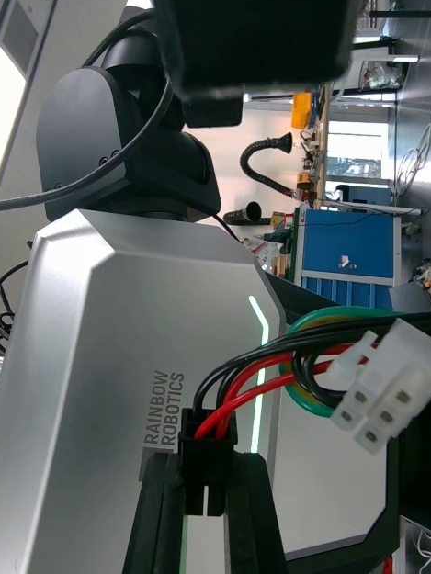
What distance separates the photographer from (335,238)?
256.2 centimetres

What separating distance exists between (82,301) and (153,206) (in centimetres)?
11.5

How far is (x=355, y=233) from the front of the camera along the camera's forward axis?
2554 millimetres

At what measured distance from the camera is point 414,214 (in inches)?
98.85

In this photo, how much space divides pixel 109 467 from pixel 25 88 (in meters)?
3.26

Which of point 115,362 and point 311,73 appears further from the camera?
point 115,362

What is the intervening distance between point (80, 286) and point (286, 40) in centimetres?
16.2

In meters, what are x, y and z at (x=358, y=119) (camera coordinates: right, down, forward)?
(1.363, -1.593, 3.432)

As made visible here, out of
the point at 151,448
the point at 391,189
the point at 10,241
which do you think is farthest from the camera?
the point at 391,189

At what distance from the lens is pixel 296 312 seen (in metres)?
0.26

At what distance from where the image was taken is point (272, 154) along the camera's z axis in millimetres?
3226

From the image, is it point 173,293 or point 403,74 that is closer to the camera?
point 173,293

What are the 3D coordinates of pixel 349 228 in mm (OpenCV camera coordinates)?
(951, -417, 2570)

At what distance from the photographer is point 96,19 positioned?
3.08 meters

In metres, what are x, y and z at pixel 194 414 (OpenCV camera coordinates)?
(-0.007, 0.041, 0.114)

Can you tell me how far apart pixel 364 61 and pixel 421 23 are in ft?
1.48

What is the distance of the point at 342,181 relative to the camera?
3169mm

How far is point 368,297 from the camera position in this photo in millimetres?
2443

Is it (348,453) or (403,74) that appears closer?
(348,453)

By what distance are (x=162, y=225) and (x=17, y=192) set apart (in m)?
2.86

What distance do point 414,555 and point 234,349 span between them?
208.6 centimetres

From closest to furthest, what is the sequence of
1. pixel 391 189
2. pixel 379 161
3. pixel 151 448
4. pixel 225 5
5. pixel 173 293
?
pixel 225 5, pixel 151 448, pixel 173 293, pixel 391 189, pixel 379 161

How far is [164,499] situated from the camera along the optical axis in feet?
0.29
